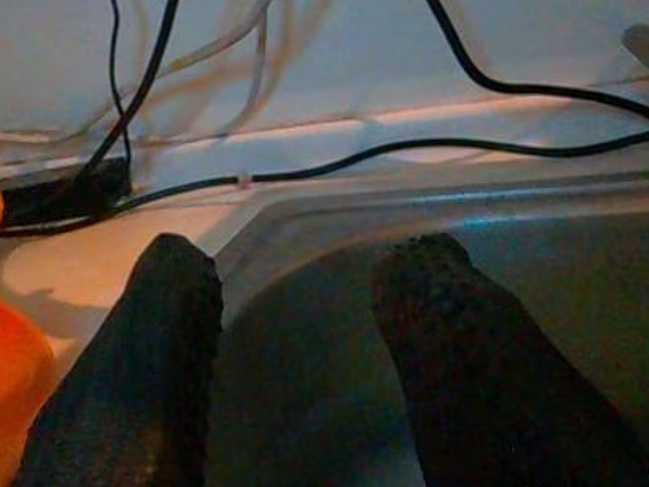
Which is nearer to us in this shot, point (248, 5) or point (540, 370)?
=> It's point (540, 370).
Please identify which of point (555, 243) and point (171, 105) is nearest the camera.
=> That would be point (555, 243).
camera to point (479, 16) distance pls
=> Approximately 40.4 centimeters.
Give the 3D distance separating point (171, 105) and point (248, 5).
=> My estimate is 10.4 centimeters.
Can you tell how far point (632, 134) is from the camera?
=> Maybe 40.2 centimeters.
